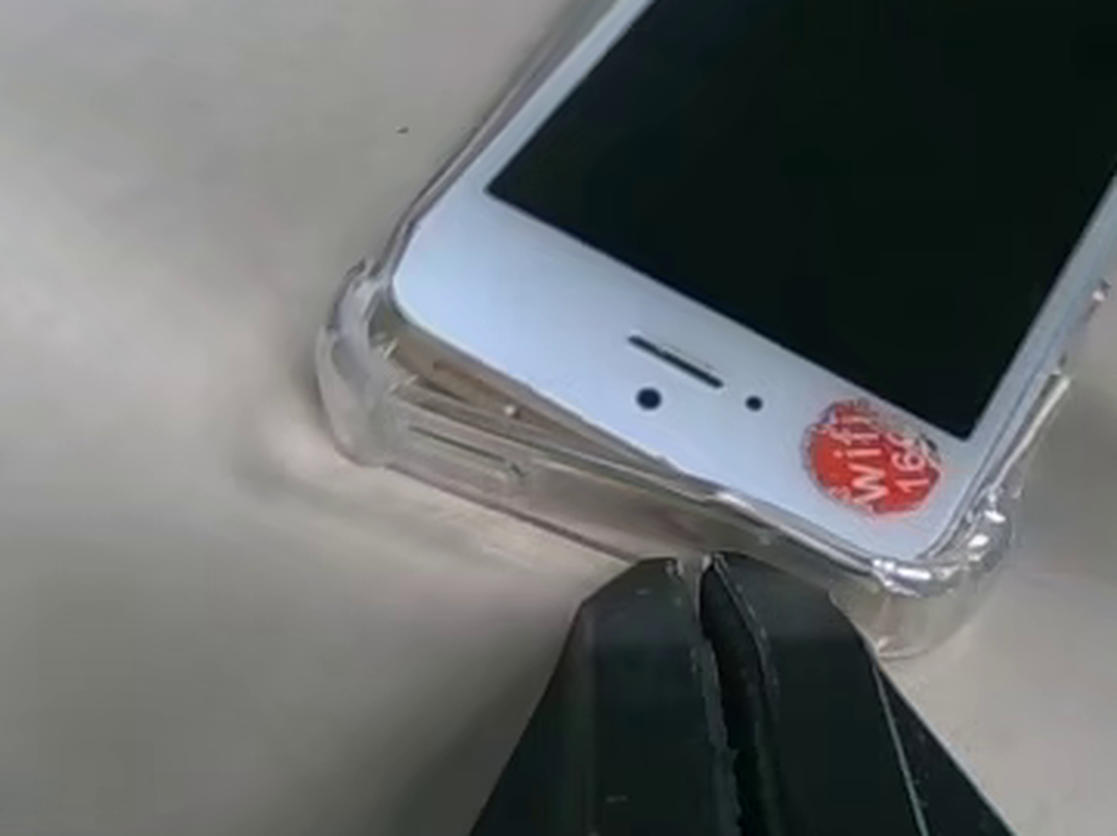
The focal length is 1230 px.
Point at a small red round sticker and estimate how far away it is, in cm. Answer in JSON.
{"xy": [867, 459], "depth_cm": 10.4}
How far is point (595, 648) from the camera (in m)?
0.08
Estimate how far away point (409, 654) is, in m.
0.10
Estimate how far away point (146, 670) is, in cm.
10.1
